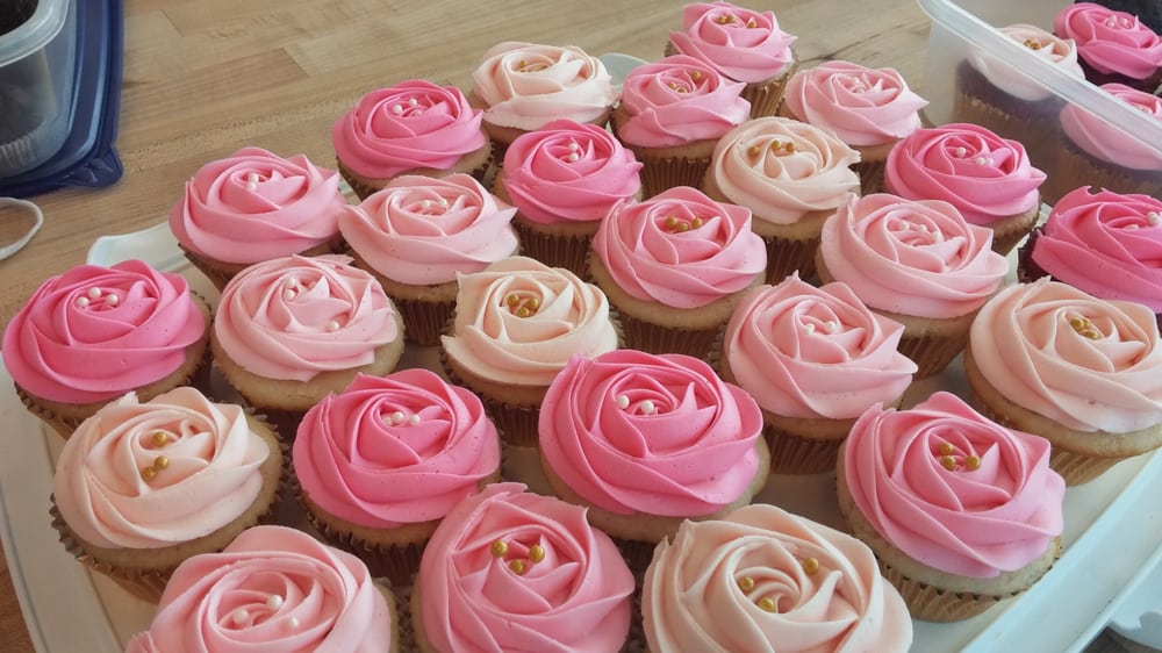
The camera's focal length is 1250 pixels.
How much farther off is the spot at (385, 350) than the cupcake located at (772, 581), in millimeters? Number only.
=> 87
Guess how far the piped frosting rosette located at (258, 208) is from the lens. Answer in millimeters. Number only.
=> 457
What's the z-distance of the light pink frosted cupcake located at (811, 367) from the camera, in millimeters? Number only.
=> 402
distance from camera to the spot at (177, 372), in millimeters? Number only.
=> 421
